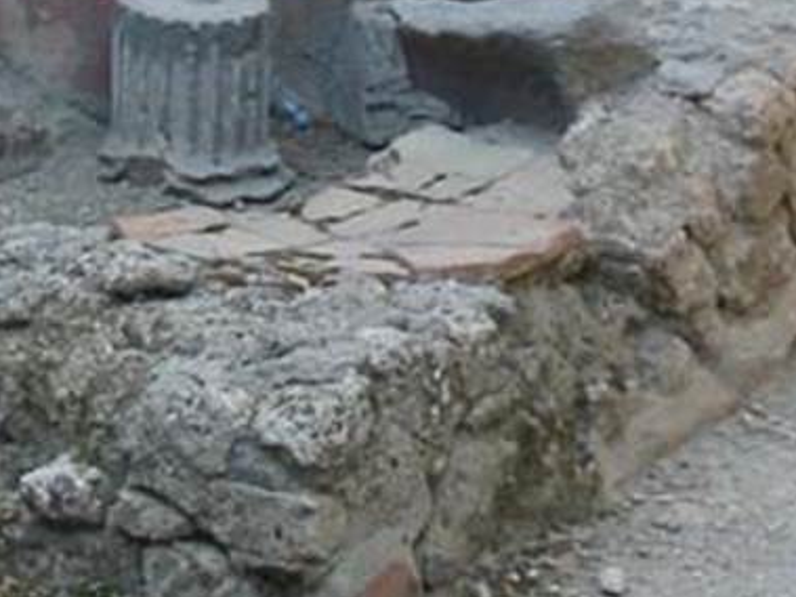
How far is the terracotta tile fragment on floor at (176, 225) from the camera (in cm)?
420.7
